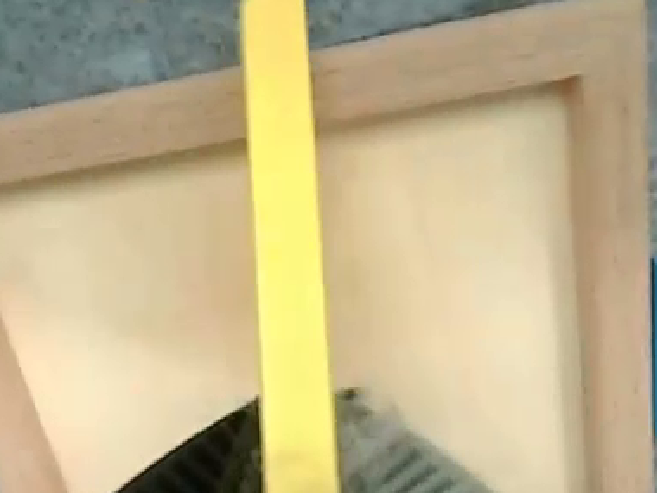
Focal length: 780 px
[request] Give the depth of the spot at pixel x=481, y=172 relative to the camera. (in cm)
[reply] 13.2 cm
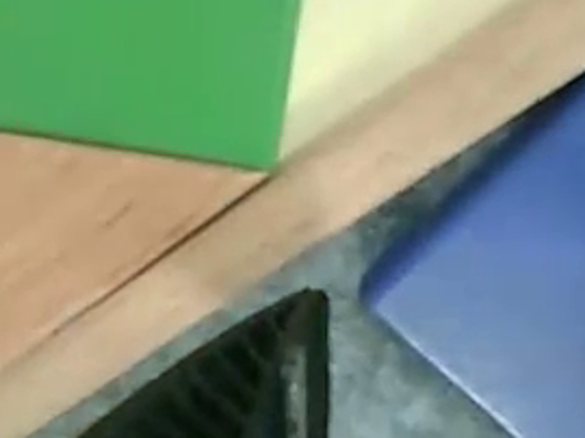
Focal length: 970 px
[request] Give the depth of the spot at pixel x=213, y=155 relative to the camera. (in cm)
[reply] 11.7 cm
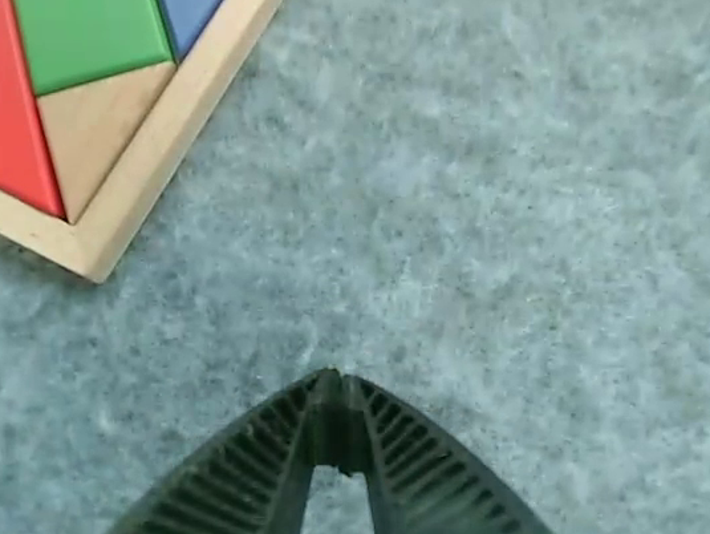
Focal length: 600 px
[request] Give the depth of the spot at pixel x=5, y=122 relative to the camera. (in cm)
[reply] 15.0 cm
